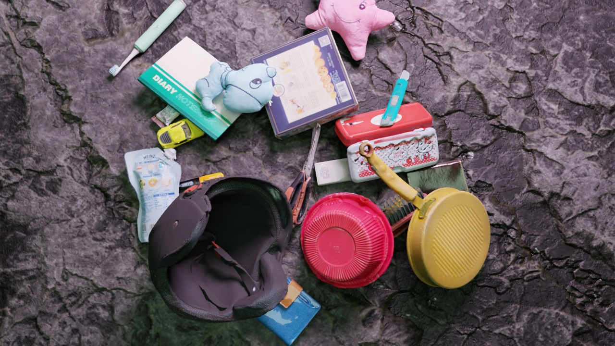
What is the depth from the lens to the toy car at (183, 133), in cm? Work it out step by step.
Edges: (158, 142), (196, 126)
Actual size across the view ≈ 8.6 cm
Size in the image = sqrt((196 - 158)^2 + (142 - 126)^2) = 41 px
Focal length ≈ 440 px
Depth = focal length * actual size / size in the image = 440 * 8.6 / 41 = 92.3 cm
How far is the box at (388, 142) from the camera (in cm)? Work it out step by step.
Edges: (346, 152), (435, 131)
Actual size across the view ≈ 18.9 cm
Size in the image = sqrt((435 - 346)^2 + (152 - 131)^2) = 91 px
Depth = focal length * actual size / size in the image = 440 * 18.9 / 91 = 91.4 cm
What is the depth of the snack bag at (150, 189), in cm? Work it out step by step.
Edges: (132, 151), (147, 242)
Actual size across the view ≈ 18.8 cm
Size in the image = sqrt((147 - 132)^2 + (242 - 151)^2) = 92 px
Depth = focal length * actual size / size in the image = 440 * 18.8 / 92 = 89.9 cm
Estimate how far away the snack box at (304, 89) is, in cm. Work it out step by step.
Edges: (265, 106), (348, 76)
Actual size across the view ≈ 18.5 cm
Size in the image = sqrt((348 - 265)^2 + (106 - 76)^2) = 88 px
Depth = focal length * actual size / size in the image = 440 * 18.5 / 88 = 92.5 cm
